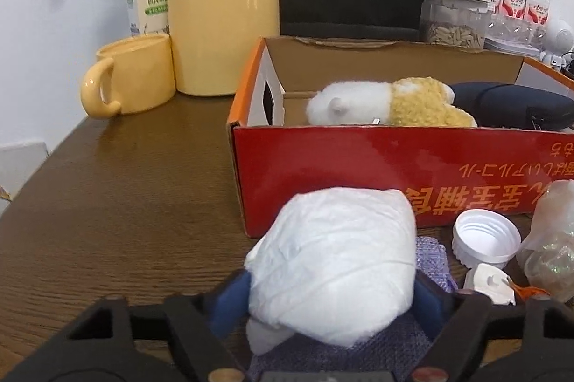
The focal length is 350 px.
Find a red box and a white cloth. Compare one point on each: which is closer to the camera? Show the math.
Red box: pixel (449, 170), depth ≈ 17.7 cm
White cloth: pixel (332, 269), depth ≈ 12.0 cm
Compare the depths: 12.0 < 17.7
Closer to the camera: white cloth
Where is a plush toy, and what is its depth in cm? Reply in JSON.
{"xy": [407, 102], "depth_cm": 24.5}
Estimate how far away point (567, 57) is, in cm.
60.9
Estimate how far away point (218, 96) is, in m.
0.382
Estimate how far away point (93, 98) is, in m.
0.286
